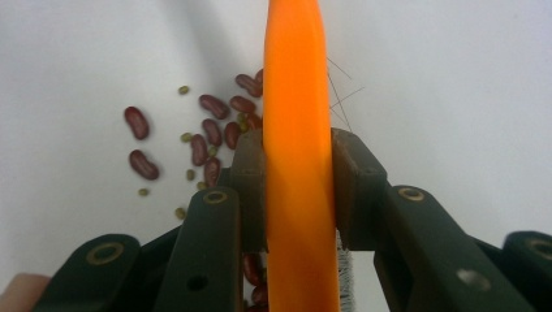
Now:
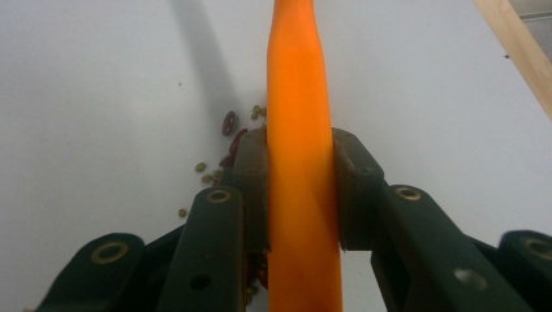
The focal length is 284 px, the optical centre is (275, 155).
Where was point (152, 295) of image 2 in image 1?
on the gripper
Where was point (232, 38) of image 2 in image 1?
hidden
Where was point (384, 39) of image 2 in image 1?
[466, 47]
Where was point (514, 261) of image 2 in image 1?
on the gripper
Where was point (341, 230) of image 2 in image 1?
on the gripper
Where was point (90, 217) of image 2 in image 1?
hidden
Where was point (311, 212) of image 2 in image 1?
moved
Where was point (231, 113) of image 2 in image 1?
hidden
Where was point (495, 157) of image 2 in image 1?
out of view
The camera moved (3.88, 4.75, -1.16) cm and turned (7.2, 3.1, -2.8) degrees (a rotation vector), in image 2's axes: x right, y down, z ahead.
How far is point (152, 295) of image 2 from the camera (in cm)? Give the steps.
In image 1: it moves with the camera, so can't triangulate
Depth ≈ 6.2 cm
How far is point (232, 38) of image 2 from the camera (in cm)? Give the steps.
In image 1: hidden, so can't triangulate
Depth ≈ 18.1 cm
